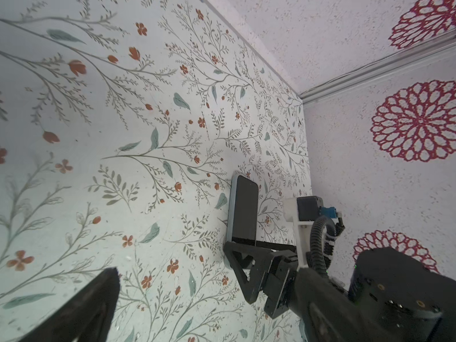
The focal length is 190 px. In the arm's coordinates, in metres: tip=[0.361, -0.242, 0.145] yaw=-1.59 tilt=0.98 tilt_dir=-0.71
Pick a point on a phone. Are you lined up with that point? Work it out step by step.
Phone: at (242, 211)
Spot straight below the gripper: (107, 248)
Error right in the picture ≈ 0.214 m
Error up in the picture ≈ 0.036 m
Picture right, in the arm's axes = (cos(yaw), sin(yaw)) = (cos(-1.59), sin(-1.59)) = (-0.019, -1.000)
Picture up, in the arm's axes = (-sin(yaw), cos(yaw)) = (1.000, -0.019)
Move = error right * picture right + error up * picture up = 0.214 * (-0.019, -1.000) + 0.036 * (1.000, -0.019) = (0.032, -0.215) m
Goal = tip + move = (0.361, -0.242) + (0.032, -0.215) = (0.393, -0.457) m
Distance to move = sqrt(0.032^2 + (-0.215)^2) = 0.217 m
Lined up (within 0.02 m)? 0.217 >= 0.02, so no
